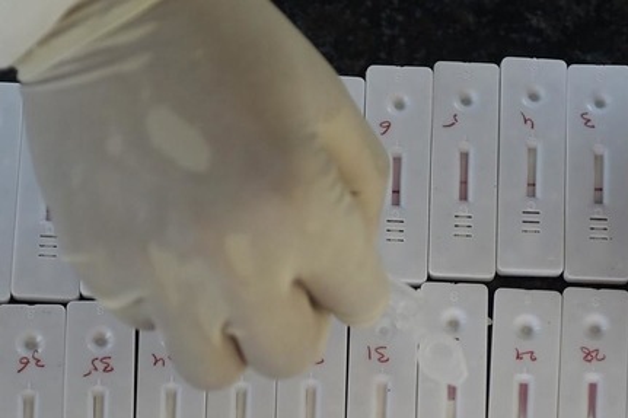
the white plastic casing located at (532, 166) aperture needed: 2.0 cm
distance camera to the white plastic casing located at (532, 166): 52.7 cm
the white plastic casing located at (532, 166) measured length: 6.9 cm
